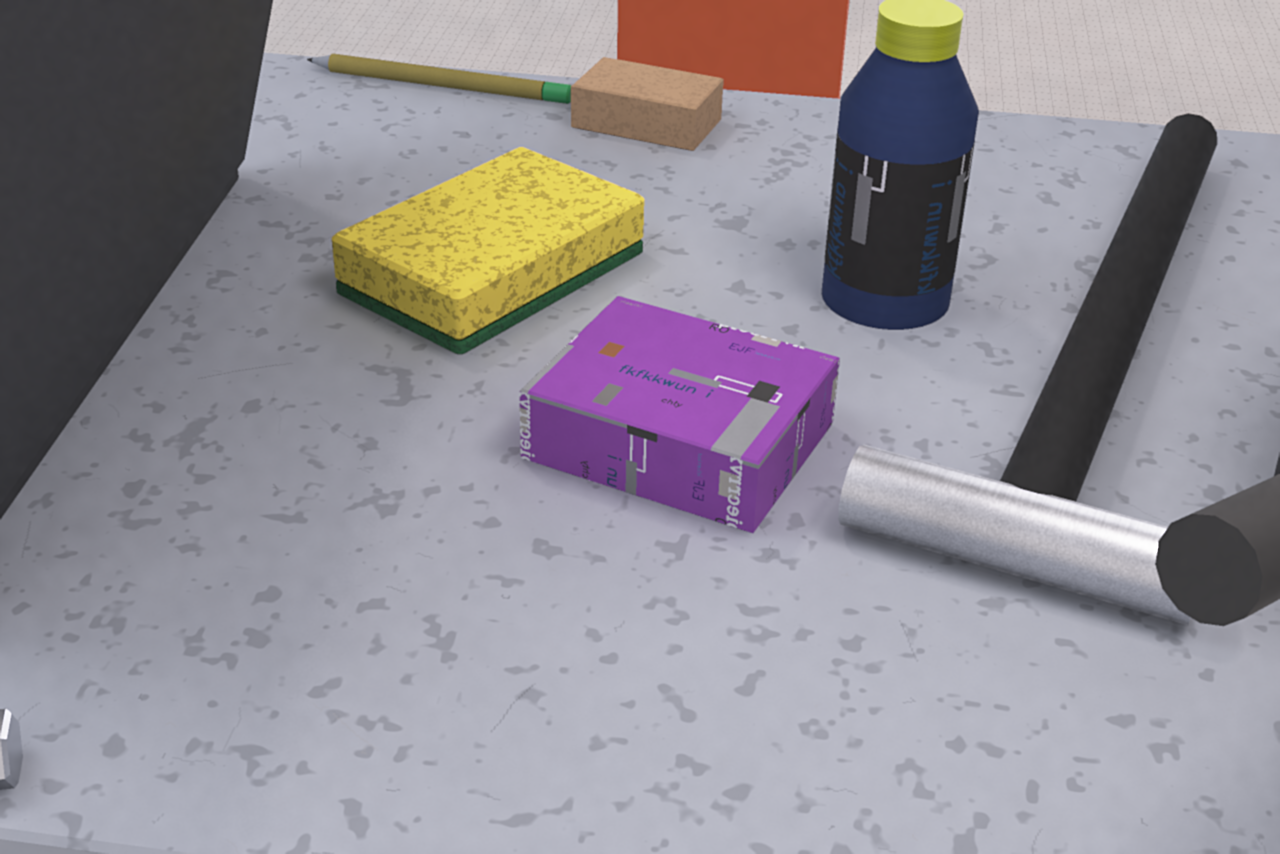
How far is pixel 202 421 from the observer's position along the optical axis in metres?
0.576

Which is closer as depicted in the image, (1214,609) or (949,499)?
(1214,609)

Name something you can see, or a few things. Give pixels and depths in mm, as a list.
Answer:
- box [680,411]: 537 mm
- bottle [901,172]: 598 mm

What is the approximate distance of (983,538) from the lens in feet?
1.660

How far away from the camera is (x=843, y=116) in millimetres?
606

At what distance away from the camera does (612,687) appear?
1.552ft

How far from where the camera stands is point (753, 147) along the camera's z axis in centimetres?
76.6

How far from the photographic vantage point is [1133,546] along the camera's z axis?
49.2 centimetres

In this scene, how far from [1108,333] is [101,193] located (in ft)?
1.138

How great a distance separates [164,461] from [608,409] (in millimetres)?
152

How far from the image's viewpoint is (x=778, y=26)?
180.0 centimetres

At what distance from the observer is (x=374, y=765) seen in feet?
1.465

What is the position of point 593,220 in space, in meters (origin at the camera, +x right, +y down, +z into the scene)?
(-0.018, -0.081, 0.648)

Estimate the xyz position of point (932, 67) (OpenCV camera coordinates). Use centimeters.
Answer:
(10.4, -12.8, 58.7)

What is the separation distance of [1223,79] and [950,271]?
91.47 inches

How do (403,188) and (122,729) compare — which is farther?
(403,188)

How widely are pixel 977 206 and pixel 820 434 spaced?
0.200m

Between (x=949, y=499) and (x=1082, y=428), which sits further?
(x=1082, y=428)
